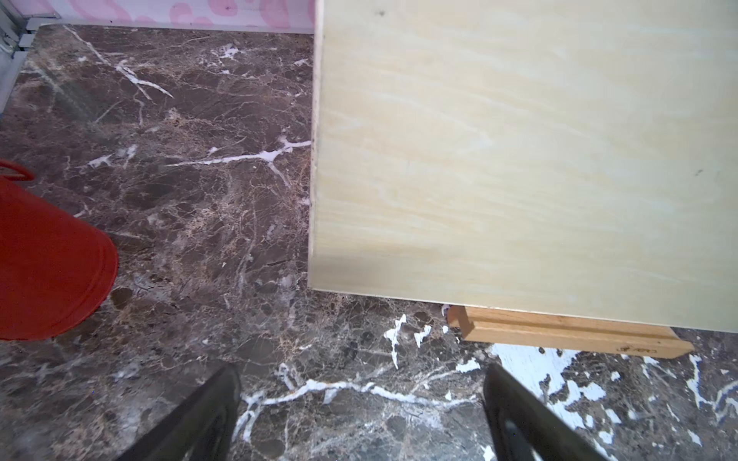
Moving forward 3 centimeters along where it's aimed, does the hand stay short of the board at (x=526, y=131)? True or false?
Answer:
True.
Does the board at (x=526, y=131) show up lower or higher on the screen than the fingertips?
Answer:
Higher.
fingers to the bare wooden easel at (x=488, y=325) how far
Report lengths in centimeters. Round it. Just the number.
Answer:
14
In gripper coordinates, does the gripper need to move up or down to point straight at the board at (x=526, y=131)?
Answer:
up
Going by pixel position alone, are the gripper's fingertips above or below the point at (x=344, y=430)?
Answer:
Above.
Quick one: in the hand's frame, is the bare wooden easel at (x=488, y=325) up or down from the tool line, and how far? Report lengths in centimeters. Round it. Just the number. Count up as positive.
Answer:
-6
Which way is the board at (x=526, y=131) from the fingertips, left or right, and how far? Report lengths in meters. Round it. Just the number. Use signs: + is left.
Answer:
-0.07
